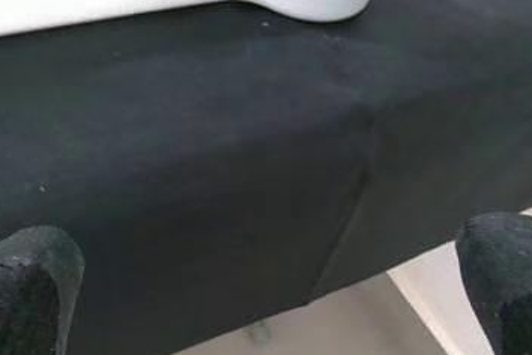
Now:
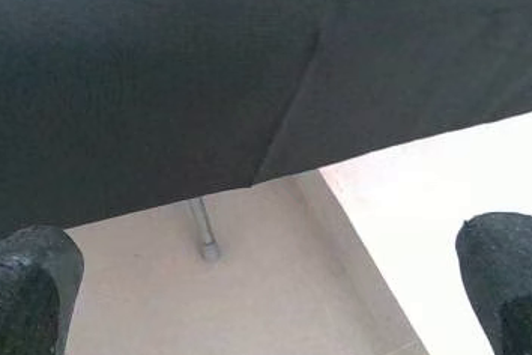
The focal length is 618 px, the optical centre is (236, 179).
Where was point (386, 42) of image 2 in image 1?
[435, 160]
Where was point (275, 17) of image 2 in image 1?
[326, 160]
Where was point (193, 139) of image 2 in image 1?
[252, 279]
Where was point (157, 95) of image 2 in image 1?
[216, 248]
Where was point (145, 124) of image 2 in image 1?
[206, 274]
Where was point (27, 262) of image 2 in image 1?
on the gripper
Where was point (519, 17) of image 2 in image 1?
out of view
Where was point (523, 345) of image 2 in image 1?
on the gripper
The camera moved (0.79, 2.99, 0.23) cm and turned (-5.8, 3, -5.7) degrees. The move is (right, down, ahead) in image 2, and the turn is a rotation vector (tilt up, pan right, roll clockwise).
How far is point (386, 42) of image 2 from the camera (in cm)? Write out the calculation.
Same point in image 1: (435, 160)
Lens distortion: small
Without the rotation = (435, 160) rotated by (5.8, -3, 5.7) degrees = (405, 116)
Shift in y = 116 - 42 = 74 px
Pixels from centre = 116 - 179 = -63 px
Depth = (focal length × move down - pixels from centre × move ahead) / shift = (618 × 2.99 - (-63) × 0.23) / 74 = (1847.82 - (-14.49)) / 74 = 1862.31 / 74 = 25.2 cm
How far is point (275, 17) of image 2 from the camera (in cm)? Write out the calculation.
Same point in image 1: (326, 160)
Lens distortion: small
Without the rotation = (326, 160) rotated by (5.8, -3, 5.7) degrees = (298, 105)
Shift in y = 105 - 17 = 88 px
Pixels from centre = 105 - 179 = -74 px
Depth = (focal length × move down - pixels from centre × move ahead) / shift = (618 × 2.99 - (-74) × 0.23) / 88 = (1847.82 - (-17.02)) / 88 = 1864.84 / 88 = 21.2 cm
